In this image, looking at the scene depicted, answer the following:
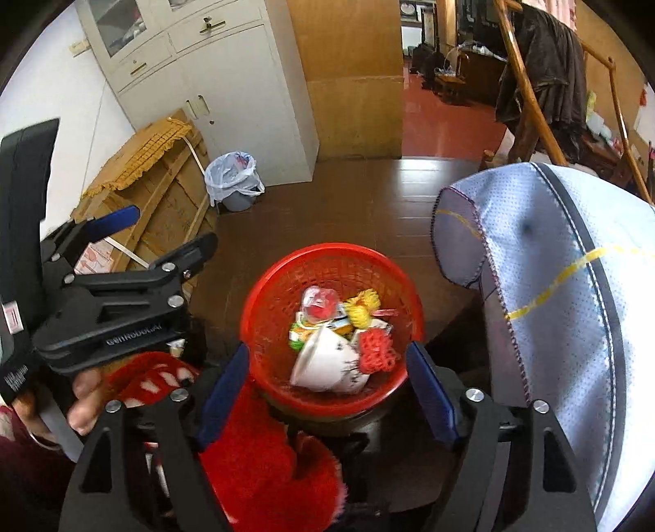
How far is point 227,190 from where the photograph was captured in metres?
1.021

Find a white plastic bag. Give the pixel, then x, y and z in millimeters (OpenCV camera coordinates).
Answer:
(233,180), at (-421, -435, 1001)

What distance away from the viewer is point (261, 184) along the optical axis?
113.0 cm

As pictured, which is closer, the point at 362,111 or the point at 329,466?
the point at 329,466

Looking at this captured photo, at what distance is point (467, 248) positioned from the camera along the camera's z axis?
0.203 meters

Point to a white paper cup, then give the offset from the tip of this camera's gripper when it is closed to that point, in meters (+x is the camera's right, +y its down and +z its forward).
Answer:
(328,364), offset (-0.002, 0.066, 0.160)

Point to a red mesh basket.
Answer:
(283, 278)

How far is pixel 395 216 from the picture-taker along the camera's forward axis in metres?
1.094

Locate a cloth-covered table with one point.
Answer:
(565, 287)

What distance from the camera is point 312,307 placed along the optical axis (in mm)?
352

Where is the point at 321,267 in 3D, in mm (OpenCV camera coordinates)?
(-11, -16, 352)

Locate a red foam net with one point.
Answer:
(377, 350)

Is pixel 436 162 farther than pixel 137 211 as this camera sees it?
Yes

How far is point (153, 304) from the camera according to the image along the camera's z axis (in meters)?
0.089

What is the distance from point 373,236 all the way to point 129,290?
1015mm

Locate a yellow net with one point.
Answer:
(364, 307)

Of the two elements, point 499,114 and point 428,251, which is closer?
point 499,114

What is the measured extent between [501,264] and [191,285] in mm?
1140

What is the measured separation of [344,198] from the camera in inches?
46.66

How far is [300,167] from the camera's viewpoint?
1.174 metres

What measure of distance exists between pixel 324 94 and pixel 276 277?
127.8 cm

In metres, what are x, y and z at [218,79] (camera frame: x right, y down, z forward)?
(-0.447, -0.808, 0.708)

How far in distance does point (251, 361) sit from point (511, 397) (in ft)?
0.833
